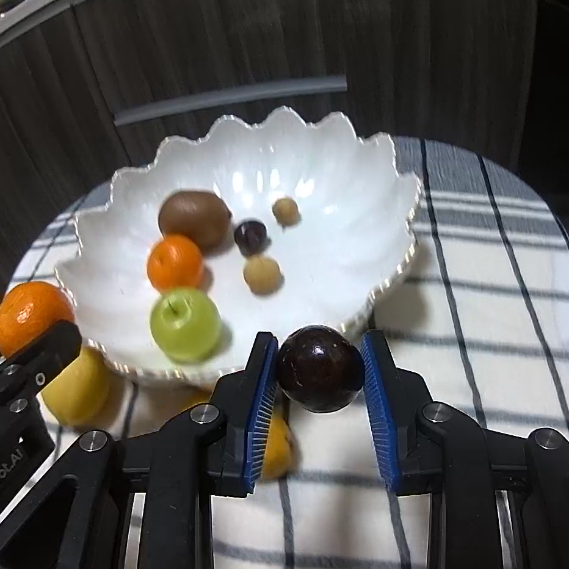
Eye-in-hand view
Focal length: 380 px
Relative to the kiwi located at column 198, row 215, the dark plum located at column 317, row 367 in camera depth is closer.
If the kiwi were picked up and set down at the dark plum, it would have traveled across the image to the right.
Carrying the kiwi to the scalloped white bowl located at column 348, row 251 means a horizontal move to the right in the frame.
the scalloped white bowl located at column 348, row 251 is the destination; in depth from the camera, the dark plum goes farther
Toward the dark plum, the kiwi must move in the image in this vertical direction: down.
